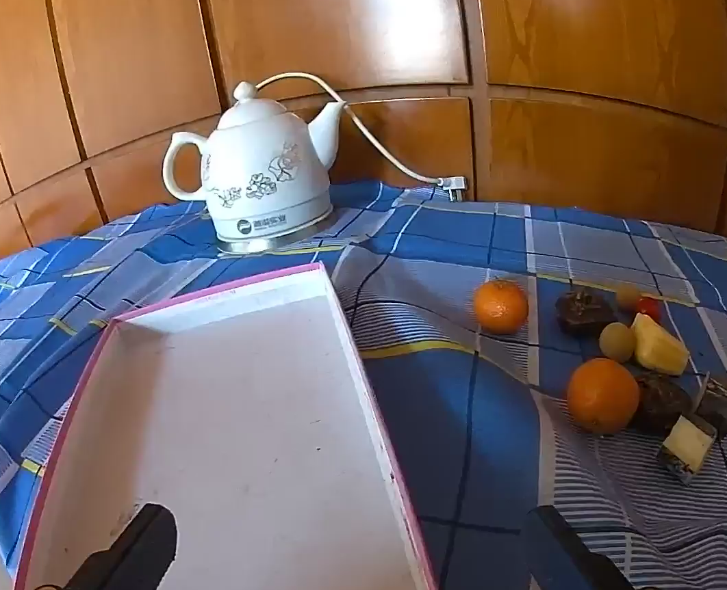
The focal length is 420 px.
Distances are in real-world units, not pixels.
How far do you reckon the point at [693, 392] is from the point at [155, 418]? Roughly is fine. 37 cm
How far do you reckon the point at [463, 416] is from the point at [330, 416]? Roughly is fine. 7 cm
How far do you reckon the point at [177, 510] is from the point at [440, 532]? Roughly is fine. 13 cm
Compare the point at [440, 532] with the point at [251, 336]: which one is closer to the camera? the point at [440, 532]
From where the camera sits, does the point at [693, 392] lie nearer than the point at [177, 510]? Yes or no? no
